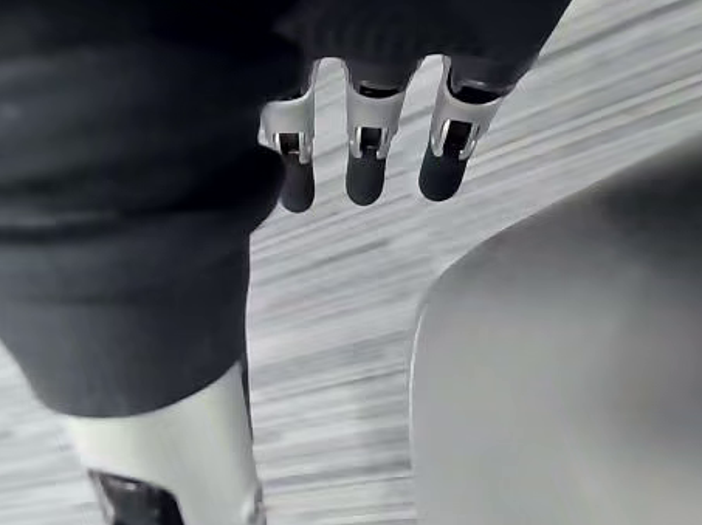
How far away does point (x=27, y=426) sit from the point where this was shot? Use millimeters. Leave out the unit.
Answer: 832
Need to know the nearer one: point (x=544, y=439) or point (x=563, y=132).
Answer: point (x=544, y=439)
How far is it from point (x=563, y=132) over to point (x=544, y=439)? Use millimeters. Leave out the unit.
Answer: 474
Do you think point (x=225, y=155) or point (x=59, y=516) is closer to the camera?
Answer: point (x=225, y=155)
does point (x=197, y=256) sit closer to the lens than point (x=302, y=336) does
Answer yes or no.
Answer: yes
